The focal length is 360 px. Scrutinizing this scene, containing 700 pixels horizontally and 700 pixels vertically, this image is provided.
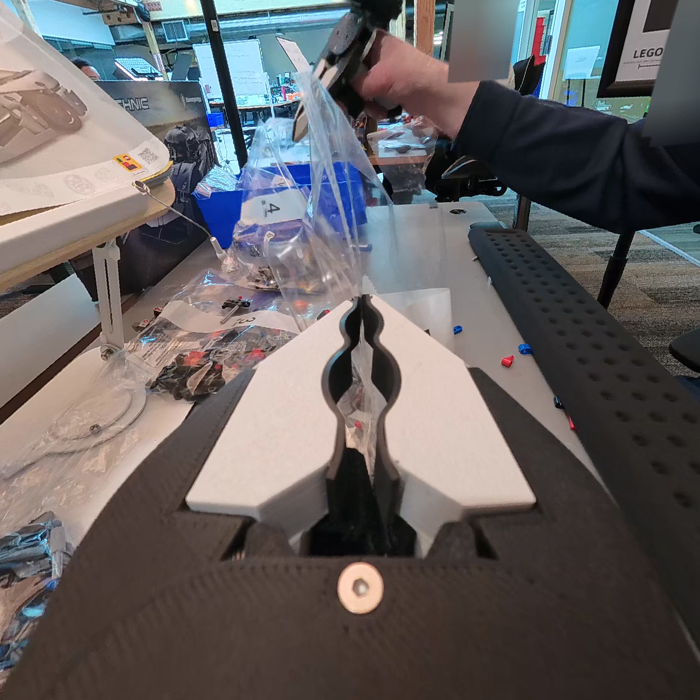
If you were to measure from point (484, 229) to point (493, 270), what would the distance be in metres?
0.138

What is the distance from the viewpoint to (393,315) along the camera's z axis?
0.383 ft

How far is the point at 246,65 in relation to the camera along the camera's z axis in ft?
15.052

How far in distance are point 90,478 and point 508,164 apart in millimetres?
537

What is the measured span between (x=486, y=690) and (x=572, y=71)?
5069mm

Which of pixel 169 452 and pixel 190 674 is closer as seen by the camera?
pixel 190 674

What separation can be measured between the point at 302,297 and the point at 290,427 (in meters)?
0.355

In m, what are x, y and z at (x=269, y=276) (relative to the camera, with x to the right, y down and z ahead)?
(-0.110, -0.104, 0.504)

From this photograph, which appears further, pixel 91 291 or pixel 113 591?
pixel 91 291

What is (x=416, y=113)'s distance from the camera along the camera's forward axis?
1.483 feet

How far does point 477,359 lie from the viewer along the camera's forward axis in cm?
36.1

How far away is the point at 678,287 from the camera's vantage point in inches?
70.70

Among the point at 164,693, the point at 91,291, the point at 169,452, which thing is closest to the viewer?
the point at 164,693

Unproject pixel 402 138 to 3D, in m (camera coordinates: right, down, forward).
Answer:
(0.276, -1.094, 1.812)

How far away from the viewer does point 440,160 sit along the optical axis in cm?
181.8

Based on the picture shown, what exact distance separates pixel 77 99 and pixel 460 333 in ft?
1.353

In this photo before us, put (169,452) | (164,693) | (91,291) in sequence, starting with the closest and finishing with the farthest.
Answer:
(164,693), (169,452), (91,291)

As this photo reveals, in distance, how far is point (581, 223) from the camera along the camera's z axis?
2.531 meters

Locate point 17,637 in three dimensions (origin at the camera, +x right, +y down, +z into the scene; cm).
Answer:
(-16.5, 14.2, 19.3)

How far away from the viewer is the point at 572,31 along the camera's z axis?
11.051 ft

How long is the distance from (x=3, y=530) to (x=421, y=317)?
371mm

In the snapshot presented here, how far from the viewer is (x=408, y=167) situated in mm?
1337
